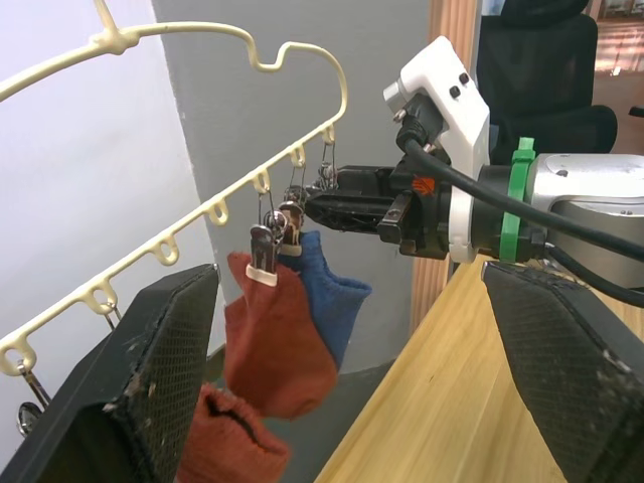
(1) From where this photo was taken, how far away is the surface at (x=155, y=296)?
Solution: ~3.0 inches
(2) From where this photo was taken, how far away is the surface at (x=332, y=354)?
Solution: ~11.2 inches
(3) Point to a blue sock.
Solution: (x=328, y=298)
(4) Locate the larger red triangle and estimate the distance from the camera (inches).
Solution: larger red triangle not found
